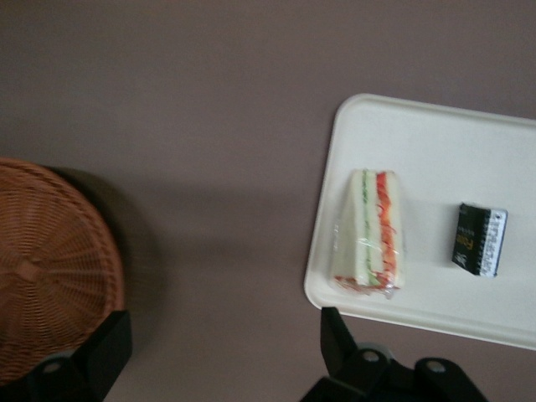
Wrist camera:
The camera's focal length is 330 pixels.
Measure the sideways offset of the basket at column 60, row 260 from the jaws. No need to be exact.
10 in to the left.
